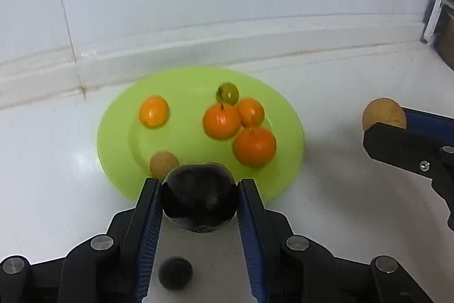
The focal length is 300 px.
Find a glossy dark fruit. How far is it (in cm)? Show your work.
Location: (199, 197)
Edges: (198, 164), (201, 232)
Size in pixels = √((201 - 198)² + (232 - 164)²) = 68 px
Real size ≈ 2.6 cm
Depth = focal length · real size / size in pixels = 300 · 2.6 / 68 = 11.5 cm
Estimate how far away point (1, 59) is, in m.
0.335
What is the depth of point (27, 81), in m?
0.355
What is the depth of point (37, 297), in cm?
6.1
